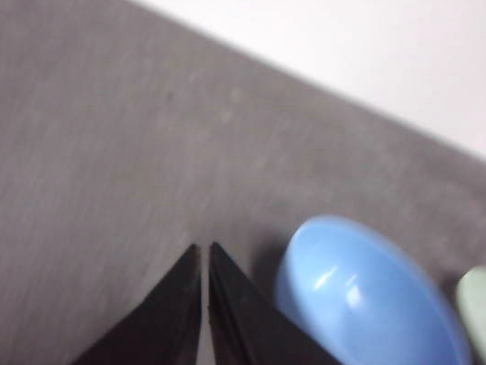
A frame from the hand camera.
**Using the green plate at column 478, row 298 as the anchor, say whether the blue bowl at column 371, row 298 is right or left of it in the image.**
left

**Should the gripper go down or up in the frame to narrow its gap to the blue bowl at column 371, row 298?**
down

